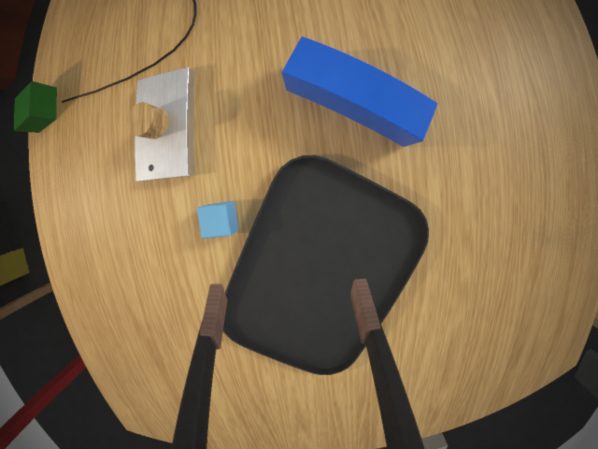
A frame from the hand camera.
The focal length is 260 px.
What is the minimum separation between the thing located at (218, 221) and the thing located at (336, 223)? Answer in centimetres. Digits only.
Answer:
1.2
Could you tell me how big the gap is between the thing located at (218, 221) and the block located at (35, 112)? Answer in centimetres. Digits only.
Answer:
29.0
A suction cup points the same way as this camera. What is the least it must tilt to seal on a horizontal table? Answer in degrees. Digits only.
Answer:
11
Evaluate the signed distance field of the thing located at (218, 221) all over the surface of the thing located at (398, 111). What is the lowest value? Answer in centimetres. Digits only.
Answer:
11.9
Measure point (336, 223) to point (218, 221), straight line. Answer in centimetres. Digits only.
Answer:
11.1
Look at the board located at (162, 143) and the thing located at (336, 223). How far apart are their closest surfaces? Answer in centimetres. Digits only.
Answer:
7.8
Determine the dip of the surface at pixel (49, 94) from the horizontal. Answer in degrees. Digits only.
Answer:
90
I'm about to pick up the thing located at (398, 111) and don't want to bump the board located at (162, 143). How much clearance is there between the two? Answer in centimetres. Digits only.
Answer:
9.7
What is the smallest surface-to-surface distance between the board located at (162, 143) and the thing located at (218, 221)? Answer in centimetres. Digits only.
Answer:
3.3
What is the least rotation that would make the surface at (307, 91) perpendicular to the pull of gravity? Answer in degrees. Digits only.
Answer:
90
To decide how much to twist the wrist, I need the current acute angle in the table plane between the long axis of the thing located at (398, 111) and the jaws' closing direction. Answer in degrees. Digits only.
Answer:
26
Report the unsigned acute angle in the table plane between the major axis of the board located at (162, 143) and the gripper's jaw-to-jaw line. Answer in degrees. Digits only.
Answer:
89
